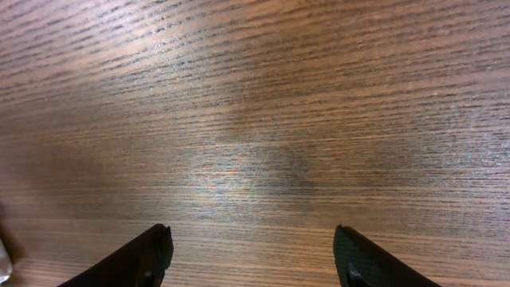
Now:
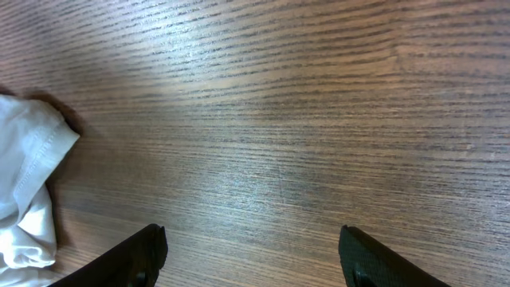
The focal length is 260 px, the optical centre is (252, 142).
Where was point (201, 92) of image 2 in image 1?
[111, 62]
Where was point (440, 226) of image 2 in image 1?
[379, 170]
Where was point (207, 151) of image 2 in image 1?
[135, 129]
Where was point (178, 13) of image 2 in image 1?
out of view
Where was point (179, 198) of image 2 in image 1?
[120, 186]
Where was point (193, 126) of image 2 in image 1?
[113, 103]
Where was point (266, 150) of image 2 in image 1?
[193, 117]
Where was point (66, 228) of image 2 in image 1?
[16, 239]
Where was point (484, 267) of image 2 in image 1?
[425, 205]
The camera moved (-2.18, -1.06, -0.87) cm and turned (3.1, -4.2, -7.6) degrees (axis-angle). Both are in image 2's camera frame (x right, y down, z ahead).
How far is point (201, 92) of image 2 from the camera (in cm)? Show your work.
In image 1: (111, 62)
Lens distortion: small
Corrected for the turn = (111, 62) rotated by (-3.1, 4.2, 7.6) degrees = (147, 64)
Shift in x = 147 − 201 = -54 px
Pixels from centre = 147 − 252 = -105 px
Depth = (focal length × move right − pixels from centre × move ahead) ÷ shift = (260 × (-2.18) − (-105) × (-0.87)) ÷ (-54) = (-566.8 − 91.35) ÷ (-54) = -658.15 ÷ (-54) = 12.2 cm
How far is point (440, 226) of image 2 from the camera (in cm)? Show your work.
In image 1: (379, 170)
Lens distortion: small
Corrected for the turn = (379, 170) rotated by (-3.1, 4.2, 7.6) degrees = (399, 204)
Shift in x = 399 − 440 = -41 px
Pixels from centre = 399 − 252 = 147 px
Depth = (focal length × move right − pixels from centre × move ahead) ÷ shift = (260 × (-2.18) − 147 × (-0.87)) ÷ (-41) = (-566.8 − (-127.89)) ÷ (-41) = -438.91 ÷ (-41) = 10.7 cm
